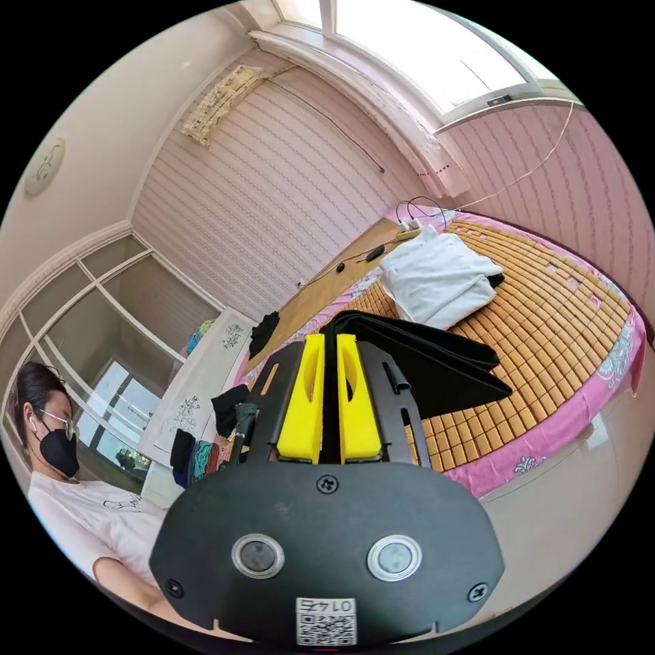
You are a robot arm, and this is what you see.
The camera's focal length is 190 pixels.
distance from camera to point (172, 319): 6.7 ft
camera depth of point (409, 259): 1.8 ft
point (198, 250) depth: 5.3 ft
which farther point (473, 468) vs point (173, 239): point (173, 239)
